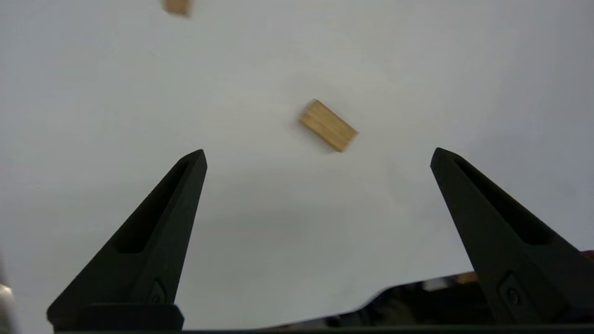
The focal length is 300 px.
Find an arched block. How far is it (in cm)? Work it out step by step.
Position in the image: (327, 125)
Edge pixels: (304, 108), (350, 144)
Size in the image = sqrt((350 - 304)**2 + (144 - 108)**2) = 58 px
True size ~ 6.4 cm
Depth = focal length * true size / size in the image = 300 * 6.4 / 58 = 33.1 cm
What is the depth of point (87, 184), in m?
0.33
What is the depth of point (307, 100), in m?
0.35
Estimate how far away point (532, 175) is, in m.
0.40
